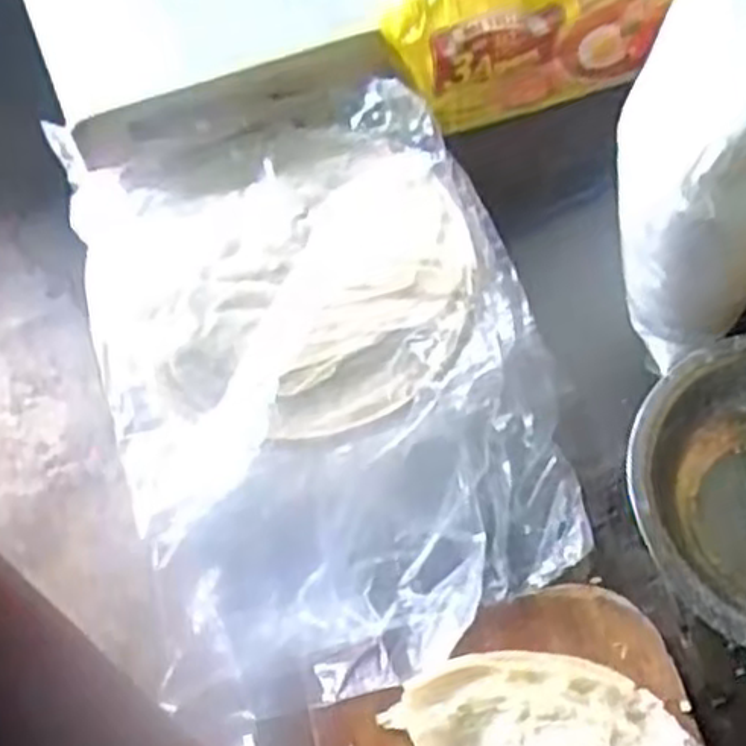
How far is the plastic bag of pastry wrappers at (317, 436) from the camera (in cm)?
59.0
